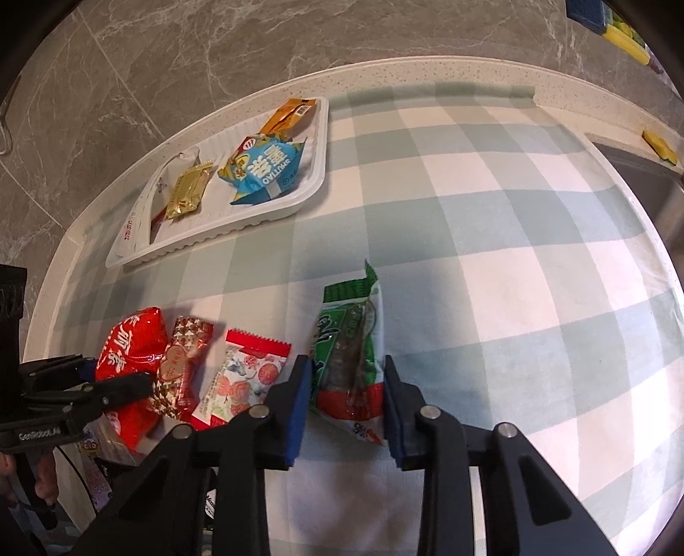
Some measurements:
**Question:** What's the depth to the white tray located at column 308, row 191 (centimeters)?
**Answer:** It's 16.0 centimeters away.

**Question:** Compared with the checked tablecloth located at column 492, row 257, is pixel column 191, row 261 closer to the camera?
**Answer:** no

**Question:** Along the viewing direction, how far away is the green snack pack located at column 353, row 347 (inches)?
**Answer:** Estimated at 4.4 inches.

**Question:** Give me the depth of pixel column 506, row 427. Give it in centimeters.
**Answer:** Roughly 6.4 centimeters.

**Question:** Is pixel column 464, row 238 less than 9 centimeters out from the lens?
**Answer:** no

